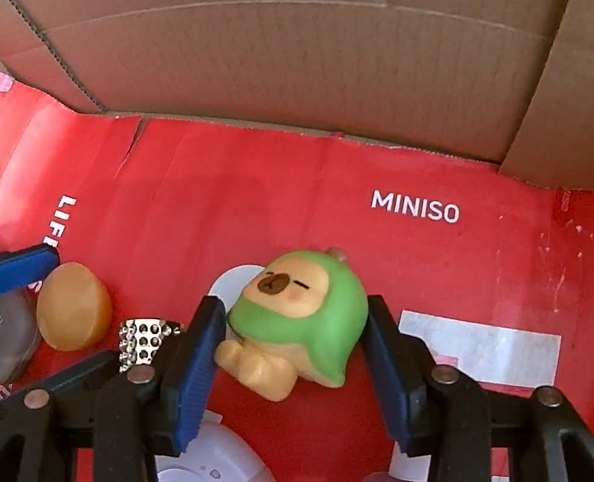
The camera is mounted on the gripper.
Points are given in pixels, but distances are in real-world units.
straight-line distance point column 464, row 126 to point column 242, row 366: 0.106 m
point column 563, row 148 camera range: 0.103 m
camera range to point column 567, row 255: 0.116 m
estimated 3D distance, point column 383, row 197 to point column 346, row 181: 0.016 m
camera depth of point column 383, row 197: 0.138 m
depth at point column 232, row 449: 0.100 m
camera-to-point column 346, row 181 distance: 0.143 m
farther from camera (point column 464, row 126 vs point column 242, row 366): point column 464, row 126
